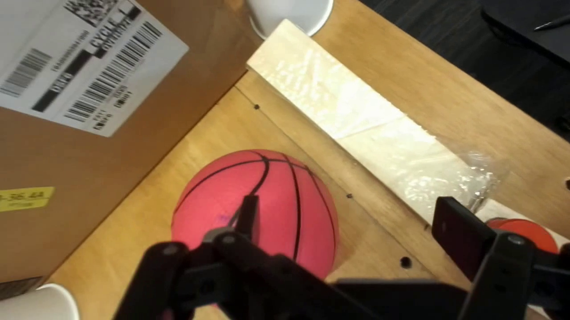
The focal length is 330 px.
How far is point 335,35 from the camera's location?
32.0cm

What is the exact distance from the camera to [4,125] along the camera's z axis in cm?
20.8

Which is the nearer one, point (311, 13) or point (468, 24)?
point (311, 13)

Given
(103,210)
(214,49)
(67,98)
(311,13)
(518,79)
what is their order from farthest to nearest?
(518,79) → (103,210) → (311,13) → (214,49) → (67,98)

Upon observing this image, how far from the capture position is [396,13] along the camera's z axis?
1235mm

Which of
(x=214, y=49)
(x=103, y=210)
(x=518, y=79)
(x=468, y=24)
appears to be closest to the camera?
(x=214, y=49)

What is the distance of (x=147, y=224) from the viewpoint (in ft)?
1.137

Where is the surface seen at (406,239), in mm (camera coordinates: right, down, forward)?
(98, 64, 266)

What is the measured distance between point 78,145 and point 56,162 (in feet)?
0.071

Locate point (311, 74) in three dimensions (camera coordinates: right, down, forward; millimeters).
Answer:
(22, -76, 281)

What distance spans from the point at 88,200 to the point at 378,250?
0.905ft

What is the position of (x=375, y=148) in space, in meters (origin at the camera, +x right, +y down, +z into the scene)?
(0.072, -0.011, 0.263)

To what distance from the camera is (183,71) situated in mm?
279

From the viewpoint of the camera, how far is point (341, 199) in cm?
28.8

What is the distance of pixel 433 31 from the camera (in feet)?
3.869

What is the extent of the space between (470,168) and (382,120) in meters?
0.073

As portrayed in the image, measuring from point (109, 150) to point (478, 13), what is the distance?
1293 mm

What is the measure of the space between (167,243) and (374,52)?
264 millimetres

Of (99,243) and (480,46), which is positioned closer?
(99,243)

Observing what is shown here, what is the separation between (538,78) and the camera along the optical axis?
1044 mm

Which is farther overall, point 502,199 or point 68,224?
point 68,224

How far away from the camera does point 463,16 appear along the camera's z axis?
115.7 centimetres

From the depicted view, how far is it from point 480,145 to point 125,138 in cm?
30.0
